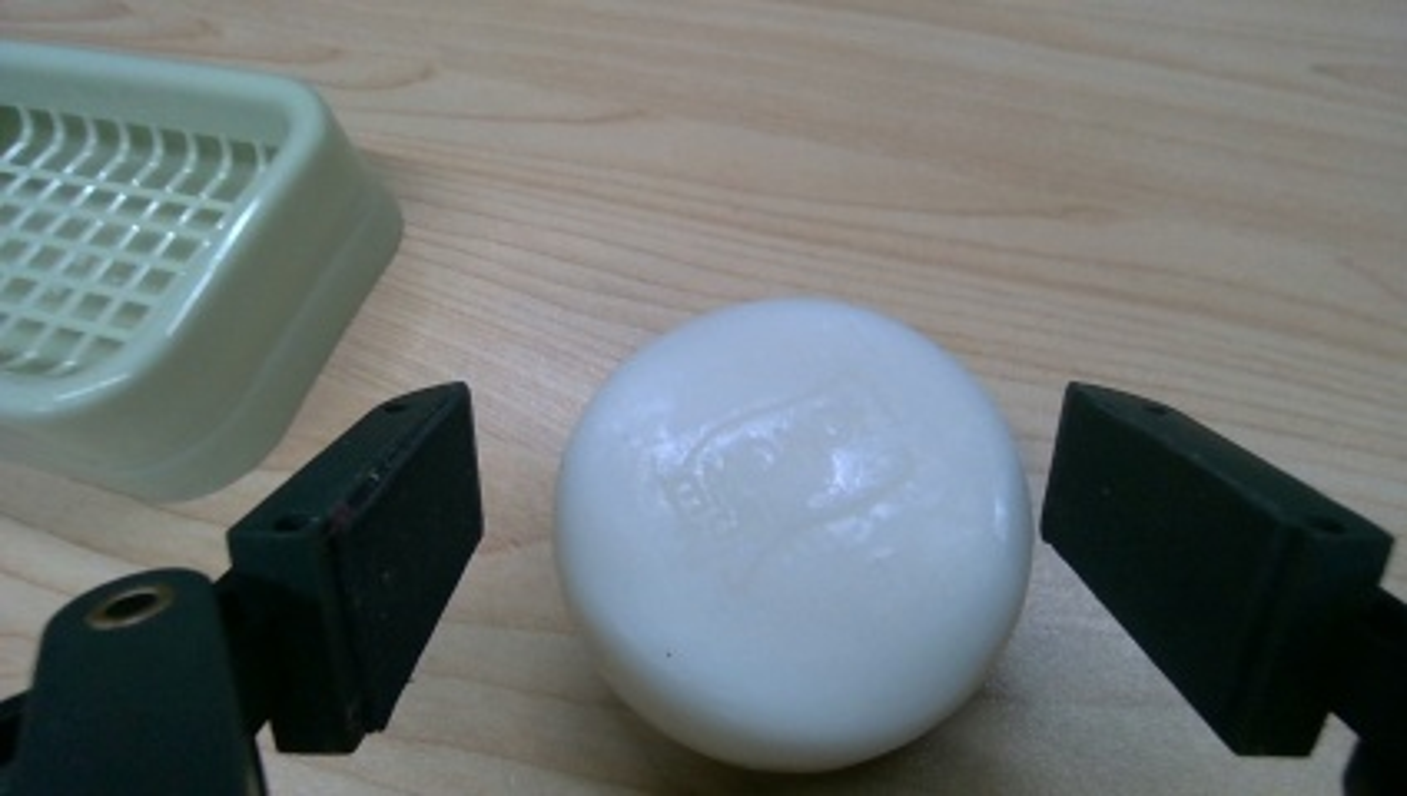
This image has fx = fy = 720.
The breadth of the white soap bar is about 62 mm.
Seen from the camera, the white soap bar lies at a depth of 93 mm.
